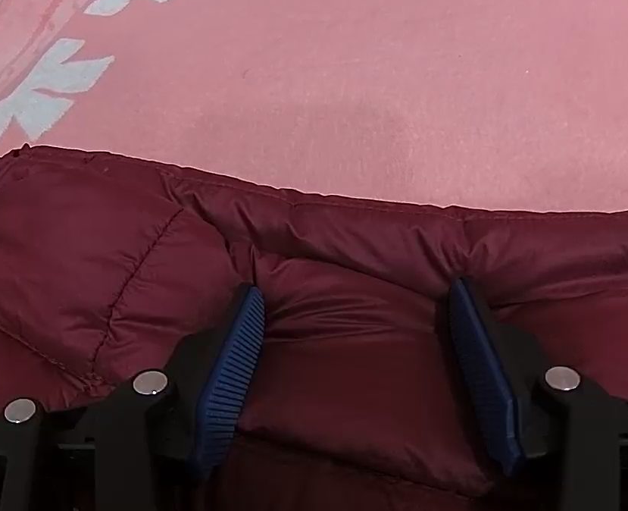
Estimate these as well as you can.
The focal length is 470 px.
Query: What's the distance from my viewpoint to point [148, 187]? Report lengths in cm. No need to be exact. Number only.
Result: 14
Query: Estimate depth: the pink blanket at [393, 43]. Report lengths in cm. No need to be exact. Number only.
Result: 21
Query: How much extra depth does point [248, 251] have over point [118, 328]? Report lengths in cm. No need to be exact. Number only.
Result: 2
Query: What's the distance to the maroon quilted puffer jacket at [355, 362] from the camera position? Report lengths in cm. No need to be exact. Number only.
Result: 11
